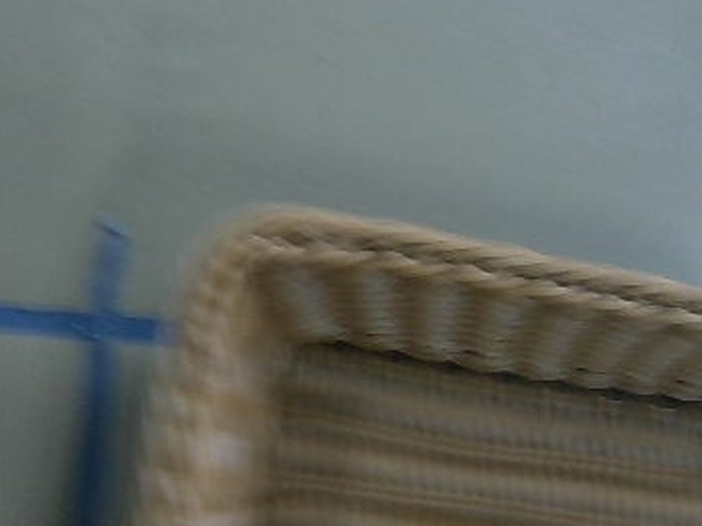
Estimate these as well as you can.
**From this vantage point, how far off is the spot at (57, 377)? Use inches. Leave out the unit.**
12.7

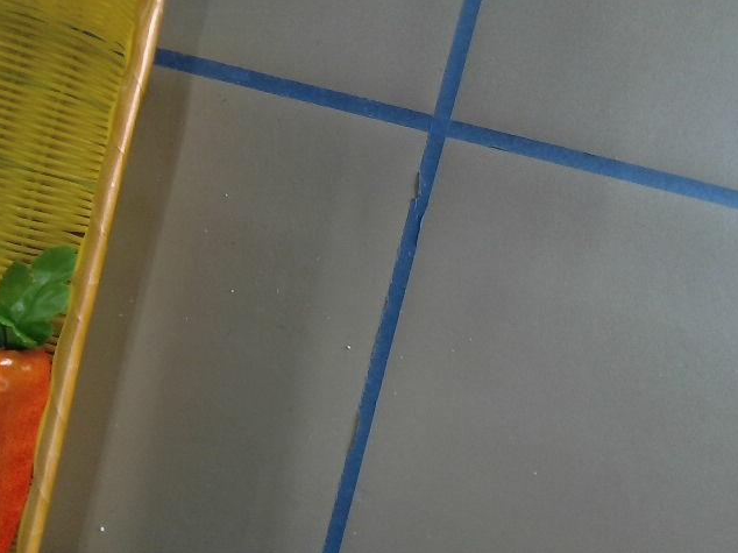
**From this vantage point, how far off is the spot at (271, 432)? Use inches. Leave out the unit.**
13.0

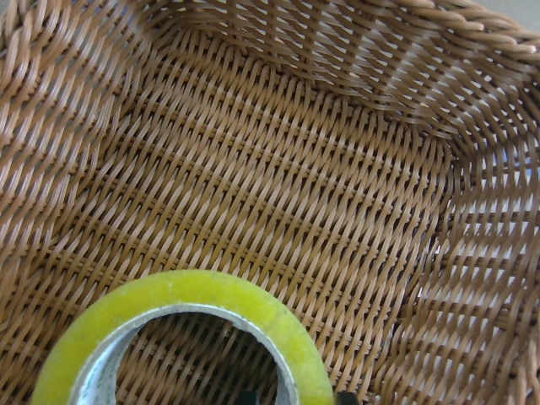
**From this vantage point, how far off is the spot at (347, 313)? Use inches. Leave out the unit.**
7.8

